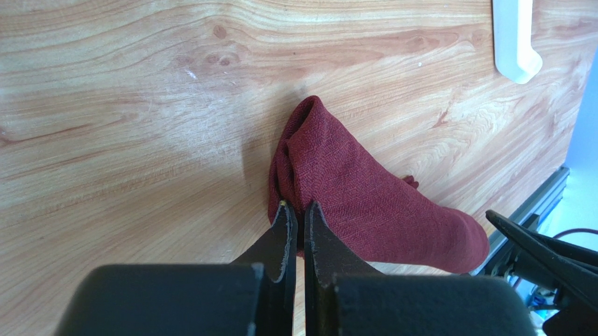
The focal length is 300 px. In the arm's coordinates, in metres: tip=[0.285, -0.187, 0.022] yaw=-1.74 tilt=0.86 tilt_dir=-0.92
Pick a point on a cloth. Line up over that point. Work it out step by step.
Cloth: at (397, 229)
Spot straight below the gripper: (281, 198)
Gap right in the picture ≈ 0.068 m
Gap up in the picture ≈ -0.028 m
Picture right, in the arm's axes = (cos(yaw), sin(yaw)) = (cos(-1.74), sin(-1.74)) = (-0.168, -0.986)
Picture up, in the arm's axes = (-sin(yaw), cos(yaw)) = (0.986, -0.168)
Move = gap right × picture right + gap up × picture up = 0.068 × (-0.168, -0.986) + (-0.028) × (0.986, -0.168) = (-0.039, -0.062) m
Target = tip + move = (0.285, -0.187) + (-0.039, -0.062) = (0.246, -0.249) m
Distance to move = √((-0.039)² + (-0.062)²) = 0.073 m
Lined up before the move (within 0.02 m)? 0.073 ≥ 0.02, so no
